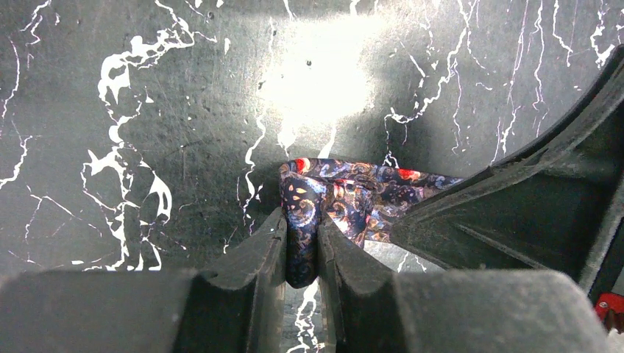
measured depth of the spot at pixel (x=383, y=109) = 211 millimeters
the spot at pixel (x=90, y=170) observed depth = 187 millimeters
camera proximity the spot at pixel (x=530, y=134) vs the spot at pixel (x=138, y=158) = the spot at pixel (x=138, y=158)
the spot at pixel (x=17, y=165) depth value = 181 millimeters
farthest of the spot at pixel (x=418, y=196) and the spot at pixel (x=146, y=302) = the spot at pixel (x=418, y=196)
3D dist the spot at pixel (x=138, y=158) to the spot at pixel (x=418, y=196) = 177 millimeters
